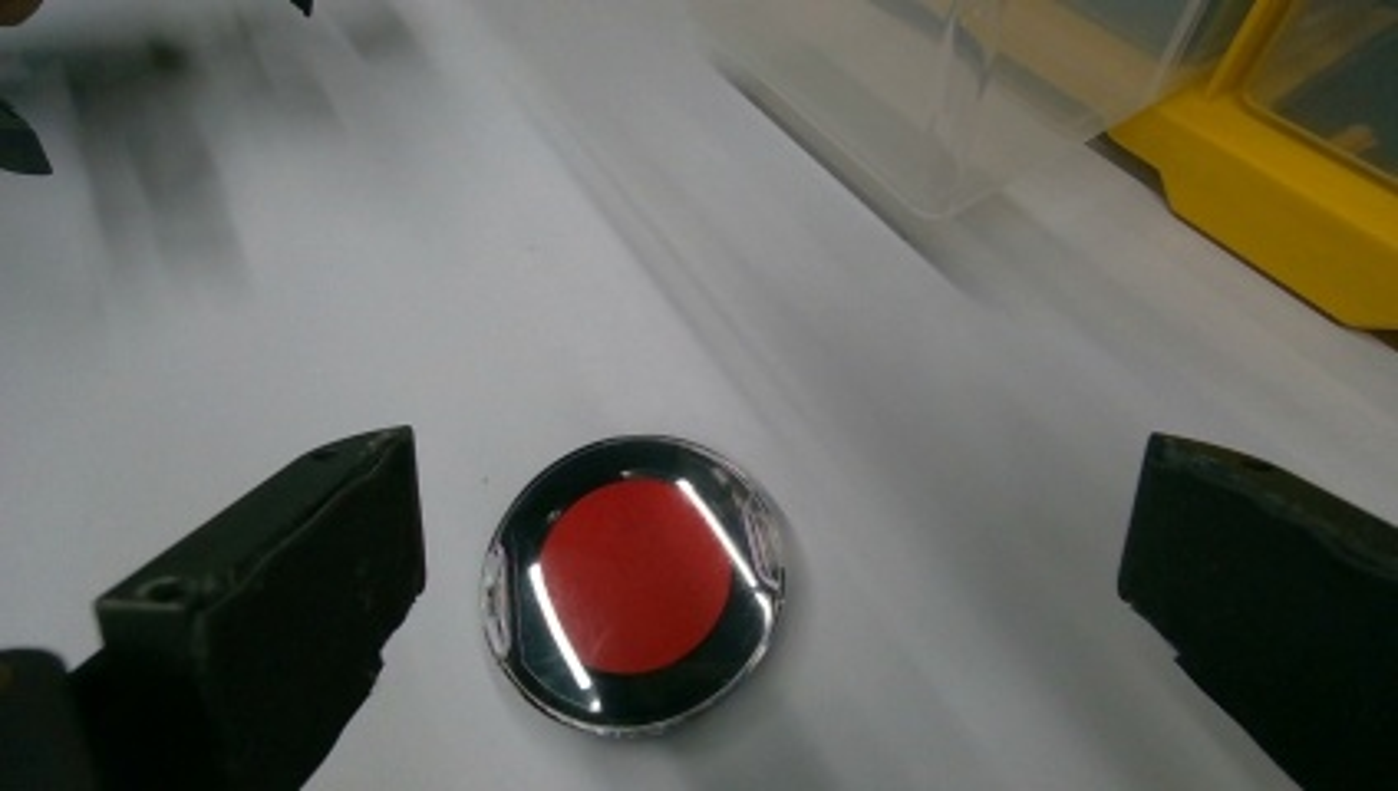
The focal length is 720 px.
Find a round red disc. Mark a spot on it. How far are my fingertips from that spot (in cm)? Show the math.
Where the fingertips would meet: pixel (754, 450), depth ≈ 11.2 cm
Round red disc: pixel (638, 571), depth ≈ 14.4 cm
Ahead = object depth - fingertip depth = 14.4 - 11.2 = 3.2 cm
Right of the fingertips ≈ -2.1 cm
Down from the fingertips ≈ 2.7 cm
Distance = √(ahead² + right² + down²) = √(3.2² + (-2.1)² + 2.7²) = 4.7 cm
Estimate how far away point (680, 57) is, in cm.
24.5
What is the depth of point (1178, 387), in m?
0.16
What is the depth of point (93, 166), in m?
0.24
